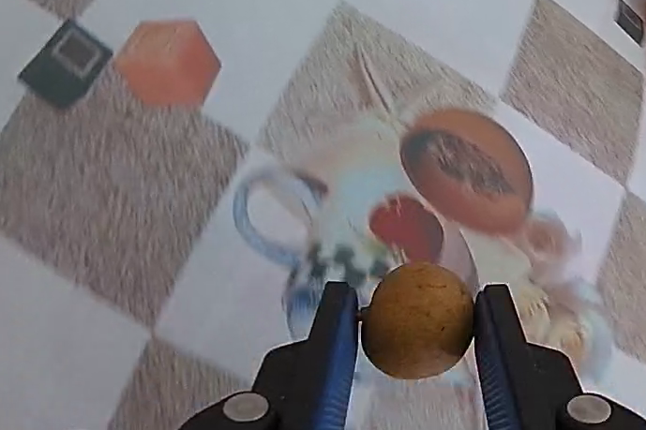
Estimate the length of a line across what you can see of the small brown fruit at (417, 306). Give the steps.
Actual size: about 2.5 cm
Endpoints: (417, 261), (417, 378)
Size in the image = 378 - 261 = 117 px
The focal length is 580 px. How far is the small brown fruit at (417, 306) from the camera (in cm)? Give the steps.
Depth = focal length * actual size / size in the image = 580 * 2.5 / 117 = 12.4 cm
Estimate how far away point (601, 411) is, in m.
0.07
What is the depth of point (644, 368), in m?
0.21
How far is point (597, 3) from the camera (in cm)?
26.2
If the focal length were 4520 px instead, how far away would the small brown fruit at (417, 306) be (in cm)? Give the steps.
Depth = focal length * actual size / size in the image = 4520 * 2.5 / 117 = 96.6 cm
